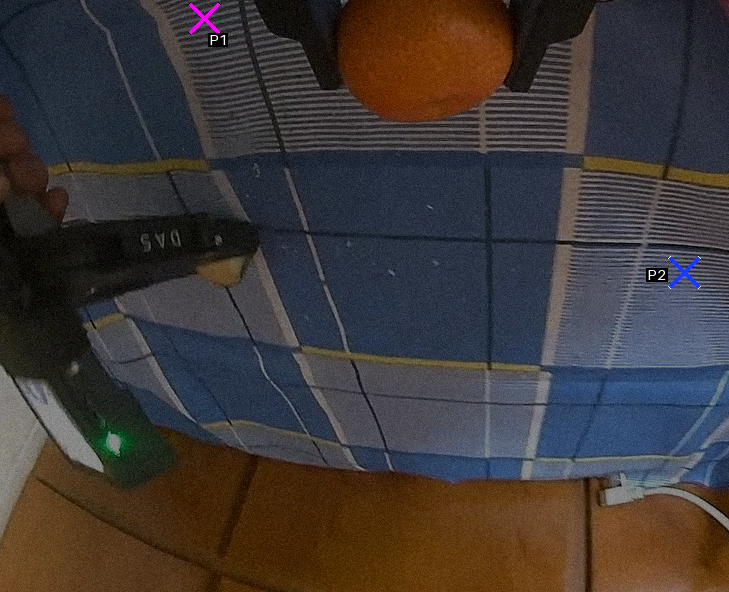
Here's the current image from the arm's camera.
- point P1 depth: 0.167 m
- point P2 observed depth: 0.205 m
